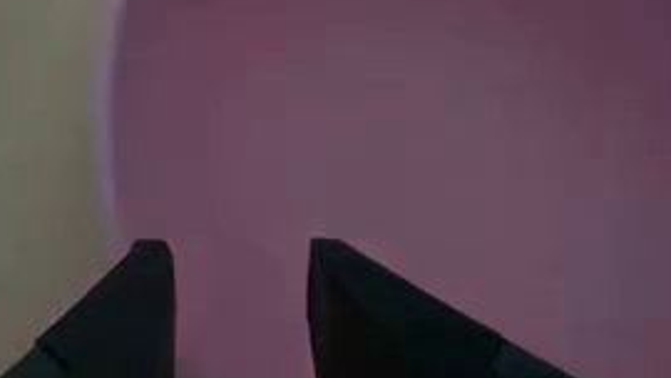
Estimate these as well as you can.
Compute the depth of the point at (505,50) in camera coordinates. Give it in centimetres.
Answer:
About 20.4 centimetres
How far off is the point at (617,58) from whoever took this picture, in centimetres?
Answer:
About 20.0 centimetres
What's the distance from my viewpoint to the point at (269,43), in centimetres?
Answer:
About 18.5 centimetres
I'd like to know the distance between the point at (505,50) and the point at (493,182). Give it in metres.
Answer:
About 0.032 metres
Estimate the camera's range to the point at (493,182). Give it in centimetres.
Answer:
About 20.3 centimetres
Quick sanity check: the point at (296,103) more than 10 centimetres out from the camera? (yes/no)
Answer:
Yes
